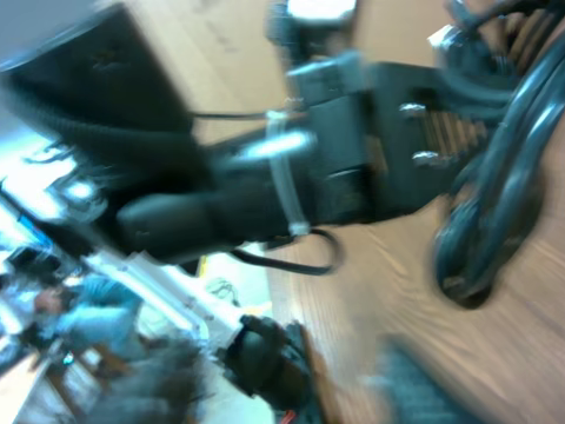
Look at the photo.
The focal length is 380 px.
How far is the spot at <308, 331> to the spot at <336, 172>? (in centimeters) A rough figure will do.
56
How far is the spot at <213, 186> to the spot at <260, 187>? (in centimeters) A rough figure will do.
2
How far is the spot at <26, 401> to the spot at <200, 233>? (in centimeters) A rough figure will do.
160
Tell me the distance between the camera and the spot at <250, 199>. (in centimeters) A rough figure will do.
17
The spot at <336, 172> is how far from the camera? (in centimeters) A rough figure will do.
13
